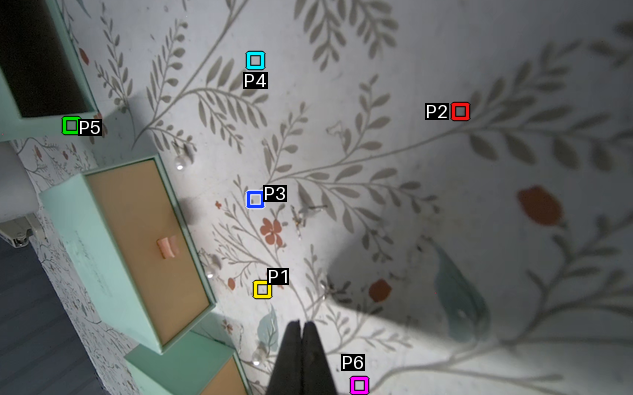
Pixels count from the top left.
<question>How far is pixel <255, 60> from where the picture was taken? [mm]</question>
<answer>~83 mm</answer>
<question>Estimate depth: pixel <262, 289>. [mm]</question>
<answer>~123 mm</answer>
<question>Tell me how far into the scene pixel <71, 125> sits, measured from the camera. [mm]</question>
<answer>~162 mm</answer>
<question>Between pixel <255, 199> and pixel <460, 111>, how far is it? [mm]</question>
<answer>~77 mm</answer>
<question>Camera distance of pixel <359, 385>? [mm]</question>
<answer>~110 mm</answer>
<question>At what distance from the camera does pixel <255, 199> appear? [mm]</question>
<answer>~105 mm</answer>
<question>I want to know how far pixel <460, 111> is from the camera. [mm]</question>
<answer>~60 mm</answer>
